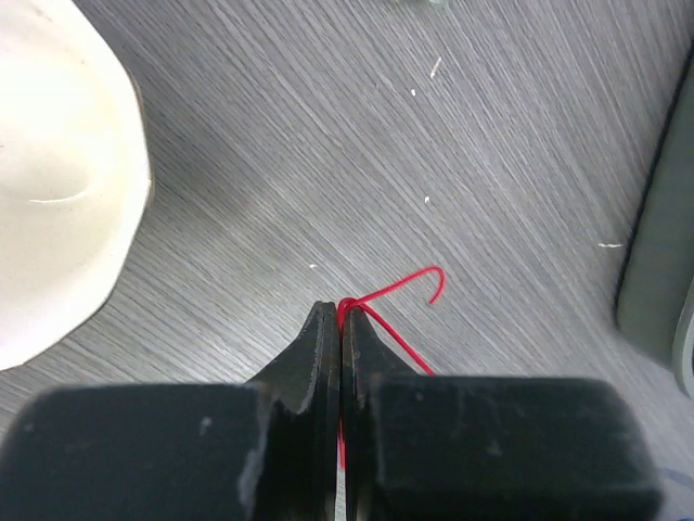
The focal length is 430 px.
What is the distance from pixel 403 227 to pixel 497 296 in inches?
3.36

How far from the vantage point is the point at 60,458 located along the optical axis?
30mm

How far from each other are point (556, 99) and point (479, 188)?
7.1cm

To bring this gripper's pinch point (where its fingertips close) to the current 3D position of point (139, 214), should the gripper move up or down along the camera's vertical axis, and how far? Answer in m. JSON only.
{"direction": "up", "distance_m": 0.028}

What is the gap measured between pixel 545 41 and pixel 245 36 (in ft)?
0.546

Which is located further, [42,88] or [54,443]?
[42,88]

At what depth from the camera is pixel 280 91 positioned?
0.624 feet

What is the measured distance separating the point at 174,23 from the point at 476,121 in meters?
0.155

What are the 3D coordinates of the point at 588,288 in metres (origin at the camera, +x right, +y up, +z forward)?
(0.171, -0.018, 0.301)

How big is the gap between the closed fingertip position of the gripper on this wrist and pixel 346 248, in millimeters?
77

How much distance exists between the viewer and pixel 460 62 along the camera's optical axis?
0.720 ft

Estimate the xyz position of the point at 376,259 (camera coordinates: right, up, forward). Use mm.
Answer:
(16, 2, 231)

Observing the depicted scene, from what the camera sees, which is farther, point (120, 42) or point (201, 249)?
point (201, 249)

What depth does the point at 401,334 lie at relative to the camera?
0.819 ft

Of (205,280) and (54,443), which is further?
(205,280)

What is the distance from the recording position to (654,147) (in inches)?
11.38

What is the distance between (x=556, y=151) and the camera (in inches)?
10.17

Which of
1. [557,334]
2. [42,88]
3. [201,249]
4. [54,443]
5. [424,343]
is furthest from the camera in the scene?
[557,334]

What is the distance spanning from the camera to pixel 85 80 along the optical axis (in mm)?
161

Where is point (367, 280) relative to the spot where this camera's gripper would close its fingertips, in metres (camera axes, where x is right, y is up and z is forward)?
(0.014, 0.009, 0.082)

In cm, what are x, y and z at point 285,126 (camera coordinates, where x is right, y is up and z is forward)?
(-2.9, 6.3, 19.5)

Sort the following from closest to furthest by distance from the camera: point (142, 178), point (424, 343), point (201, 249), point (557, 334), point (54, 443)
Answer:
1. point (54, 443)
2. point (142, 178)
3. point (201, 249)
4. point (424, 343)
5. point (557, 334)

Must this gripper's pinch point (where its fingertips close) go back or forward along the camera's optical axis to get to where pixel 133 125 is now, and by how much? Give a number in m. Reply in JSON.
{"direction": "back", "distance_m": 0.072}

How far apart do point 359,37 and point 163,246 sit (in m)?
0.132

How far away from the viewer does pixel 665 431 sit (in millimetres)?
391

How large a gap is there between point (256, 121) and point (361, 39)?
0.063 meters

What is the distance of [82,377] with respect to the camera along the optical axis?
0.189 metres
